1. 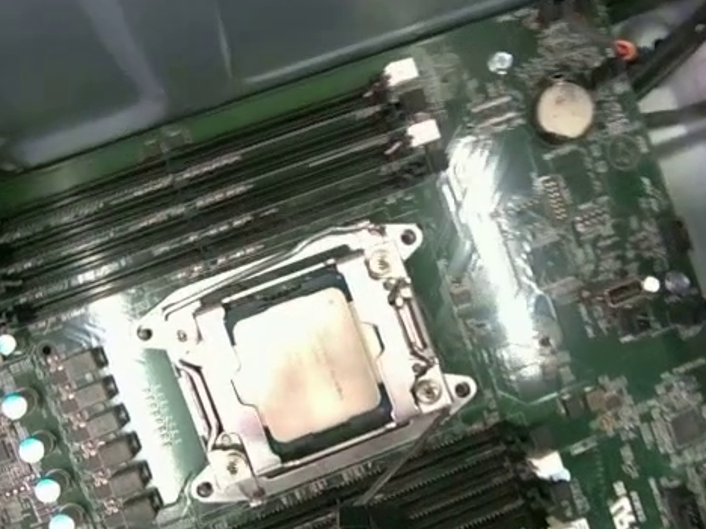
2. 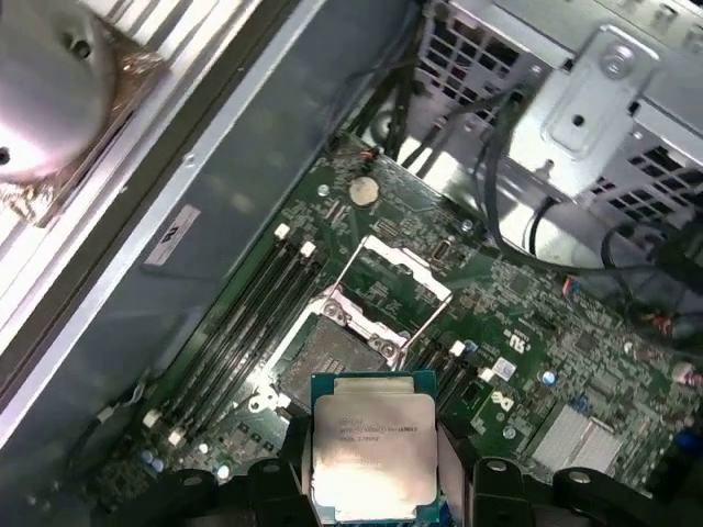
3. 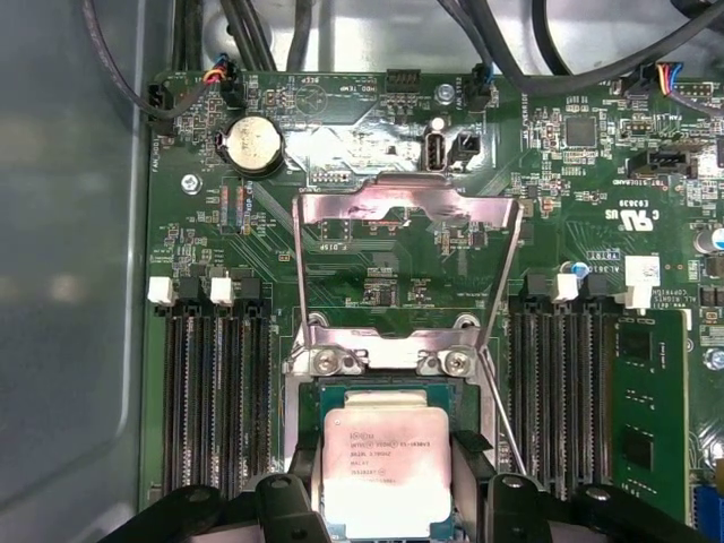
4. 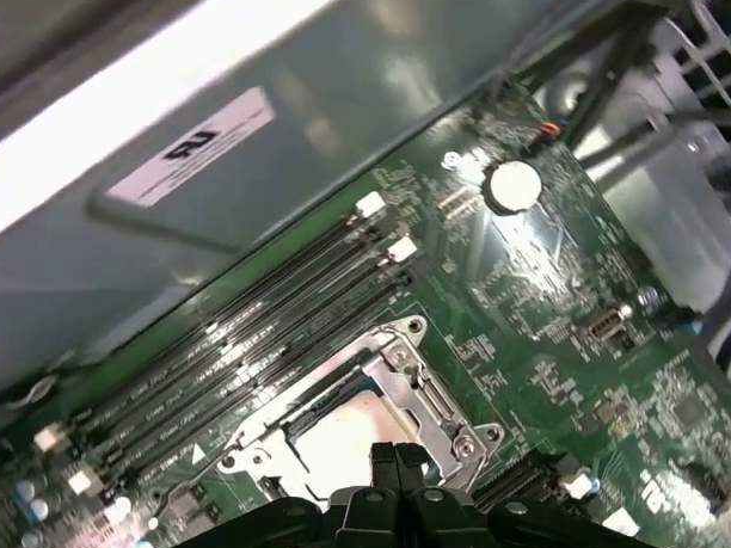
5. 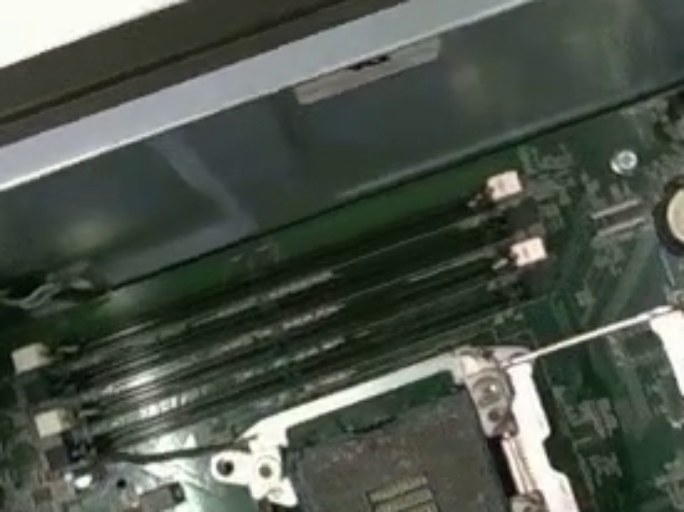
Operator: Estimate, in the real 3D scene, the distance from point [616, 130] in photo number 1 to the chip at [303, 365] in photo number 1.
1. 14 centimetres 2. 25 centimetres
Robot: 1.
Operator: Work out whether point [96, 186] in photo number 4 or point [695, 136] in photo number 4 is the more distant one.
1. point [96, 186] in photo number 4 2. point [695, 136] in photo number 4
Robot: 2.
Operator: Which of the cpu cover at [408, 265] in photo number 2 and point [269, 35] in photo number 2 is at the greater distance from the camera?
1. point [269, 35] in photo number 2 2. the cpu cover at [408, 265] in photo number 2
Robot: 2.
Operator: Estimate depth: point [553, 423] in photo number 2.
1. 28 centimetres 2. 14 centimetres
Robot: 1.
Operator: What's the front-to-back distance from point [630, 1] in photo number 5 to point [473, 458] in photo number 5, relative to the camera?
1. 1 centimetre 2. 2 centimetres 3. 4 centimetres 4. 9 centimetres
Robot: 4.
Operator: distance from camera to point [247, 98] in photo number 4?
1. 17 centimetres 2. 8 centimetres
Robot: 2.
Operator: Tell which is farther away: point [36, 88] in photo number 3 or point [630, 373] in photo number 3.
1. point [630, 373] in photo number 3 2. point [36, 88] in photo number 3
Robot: 1.
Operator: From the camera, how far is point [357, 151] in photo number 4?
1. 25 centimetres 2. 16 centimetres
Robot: 2.
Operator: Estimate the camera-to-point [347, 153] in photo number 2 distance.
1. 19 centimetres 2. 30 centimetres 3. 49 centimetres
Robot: 2.
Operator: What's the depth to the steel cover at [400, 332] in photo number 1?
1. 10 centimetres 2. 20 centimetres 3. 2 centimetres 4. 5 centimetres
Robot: 2.
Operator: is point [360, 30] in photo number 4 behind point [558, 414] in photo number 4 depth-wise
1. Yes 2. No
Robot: 2.
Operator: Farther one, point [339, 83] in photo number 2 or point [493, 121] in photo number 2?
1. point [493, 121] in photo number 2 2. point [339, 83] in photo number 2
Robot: 1.
